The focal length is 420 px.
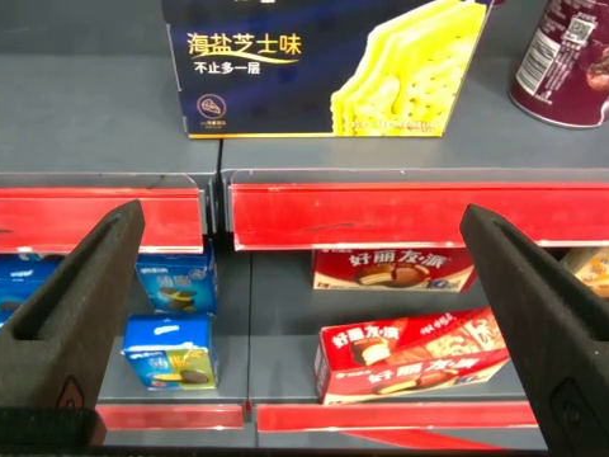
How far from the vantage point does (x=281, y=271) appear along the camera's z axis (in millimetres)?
670

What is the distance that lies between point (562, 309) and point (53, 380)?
0.097m

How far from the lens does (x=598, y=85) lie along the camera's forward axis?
25.8cm

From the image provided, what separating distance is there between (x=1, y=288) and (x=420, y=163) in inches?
20.06

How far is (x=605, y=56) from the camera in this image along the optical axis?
0.246 m

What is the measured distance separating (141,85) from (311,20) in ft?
0.477

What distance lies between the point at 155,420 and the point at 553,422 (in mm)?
576

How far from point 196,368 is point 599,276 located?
58.7 cm

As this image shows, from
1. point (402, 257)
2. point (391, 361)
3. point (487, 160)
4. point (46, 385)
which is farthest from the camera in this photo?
point (402, 257)

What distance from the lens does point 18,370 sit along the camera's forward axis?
6.3 centimetres

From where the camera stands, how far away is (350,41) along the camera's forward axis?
215mm

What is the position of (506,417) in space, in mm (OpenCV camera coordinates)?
(279, 261, 591)

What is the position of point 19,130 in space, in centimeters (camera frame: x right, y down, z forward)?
(-18.3, -6.3, 25.2)

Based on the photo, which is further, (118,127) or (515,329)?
(118,127)

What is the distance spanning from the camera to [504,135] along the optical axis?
0.272 meters

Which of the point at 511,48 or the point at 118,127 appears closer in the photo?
the point at 118,127

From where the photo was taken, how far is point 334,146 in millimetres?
254

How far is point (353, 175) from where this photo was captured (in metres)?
0.242

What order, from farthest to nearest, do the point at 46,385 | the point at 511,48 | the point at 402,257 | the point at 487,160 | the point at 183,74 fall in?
1. the point at 402,257
2. the point at 511,48
3. the point at 487,160
4. the point at 183,74
5. the point at 46,385

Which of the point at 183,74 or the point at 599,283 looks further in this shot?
the point at 599,283

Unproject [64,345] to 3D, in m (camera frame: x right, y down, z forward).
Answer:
(-0.042, 0.020, 0.069)

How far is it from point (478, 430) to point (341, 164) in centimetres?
52.9

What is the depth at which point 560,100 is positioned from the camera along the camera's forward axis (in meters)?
0.270
